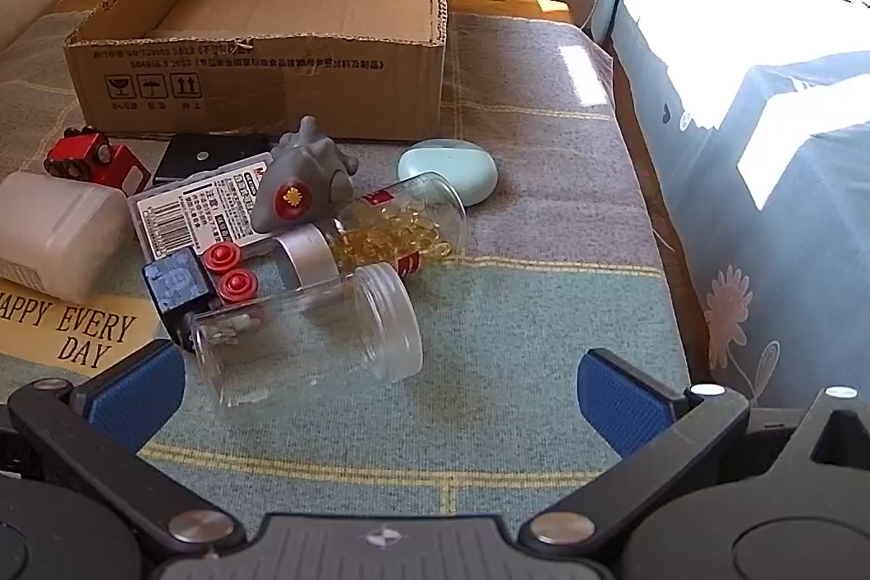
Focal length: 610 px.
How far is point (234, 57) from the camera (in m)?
0.363
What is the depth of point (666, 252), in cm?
99.9
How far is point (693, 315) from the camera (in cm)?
85.2
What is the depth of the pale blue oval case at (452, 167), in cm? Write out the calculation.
Real size ≈ 5.6 cm
Opposite edges: (408, 149), (494, 185)
Apparent size = √((494 - 408)² + (185 - 149)²) = 93 px
Distance from the camera = focal length × real size / apparent size = 610 × 5.6 / 93 = 36.7 cm
